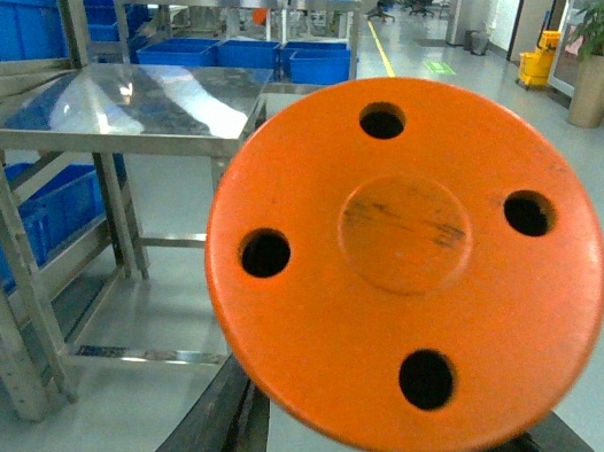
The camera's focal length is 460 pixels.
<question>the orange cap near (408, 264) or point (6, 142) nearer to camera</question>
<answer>orange cap near (408, 264)</answer>
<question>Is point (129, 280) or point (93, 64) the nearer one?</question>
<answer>point (93, 64)</answer>
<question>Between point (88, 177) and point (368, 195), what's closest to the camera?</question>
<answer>point (368, 195)</answer>
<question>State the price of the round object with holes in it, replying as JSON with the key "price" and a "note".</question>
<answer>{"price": null, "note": "The price can't be told from the photo."}</answer>
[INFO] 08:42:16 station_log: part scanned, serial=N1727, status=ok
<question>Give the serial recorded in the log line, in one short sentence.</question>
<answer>The recorded serial is N1727.</answer>
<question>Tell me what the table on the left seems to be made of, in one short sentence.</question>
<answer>The table seems to be made of shiny metal.</answer>
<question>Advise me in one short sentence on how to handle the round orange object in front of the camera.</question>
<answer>Grip it evenly by its outer rim and keep it steady so it doesn't slip.</answer>
